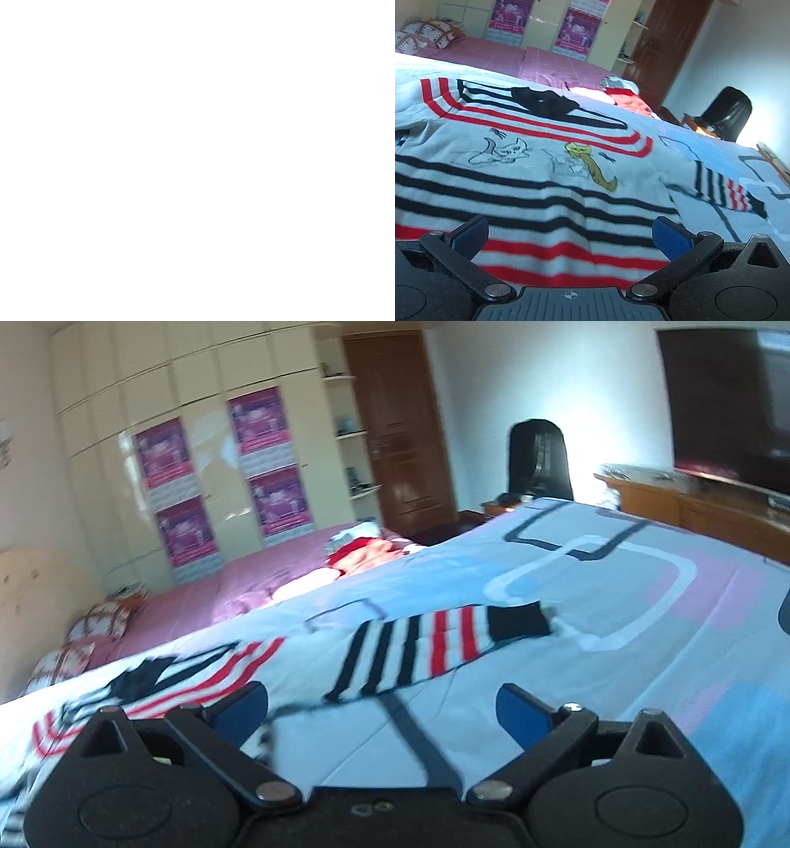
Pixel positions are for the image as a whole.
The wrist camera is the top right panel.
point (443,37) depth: 1.4 m
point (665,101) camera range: 3.8 m
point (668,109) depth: 3.7 m
